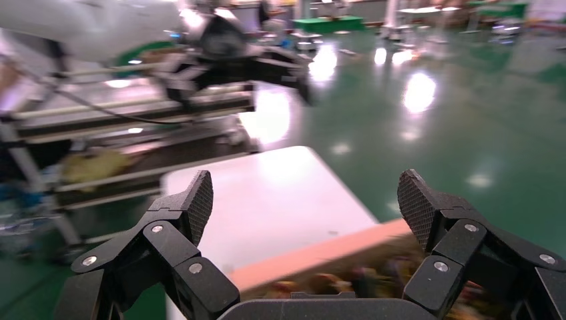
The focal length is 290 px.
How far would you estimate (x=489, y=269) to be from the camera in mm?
95

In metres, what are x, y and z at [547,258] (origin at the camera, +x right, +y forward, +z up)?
(0.080, 0.087, -0.029)

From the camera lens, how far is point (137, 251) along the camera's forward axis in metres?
0.098

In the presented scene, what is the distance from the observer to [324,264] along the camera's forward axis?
0.442 metres

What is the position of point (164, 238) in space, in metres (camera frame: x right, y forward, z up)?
(-0.040, 0.096, -0.025)

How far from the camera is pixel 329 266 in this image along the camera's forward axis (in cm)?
44.5

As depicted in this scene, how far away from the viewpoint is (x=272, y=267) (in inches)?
17.37

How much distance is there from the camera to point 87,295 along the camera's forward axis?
75mm

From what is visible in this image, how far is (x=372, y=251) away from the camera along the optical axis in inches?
18.27

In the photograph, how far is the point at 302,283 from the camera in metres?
0.430

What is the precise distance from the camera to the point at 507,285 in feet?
0.305

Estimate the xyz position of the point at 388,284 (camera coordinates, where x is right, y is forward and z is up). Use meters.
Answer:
(0.146, 0.410, -0.172)
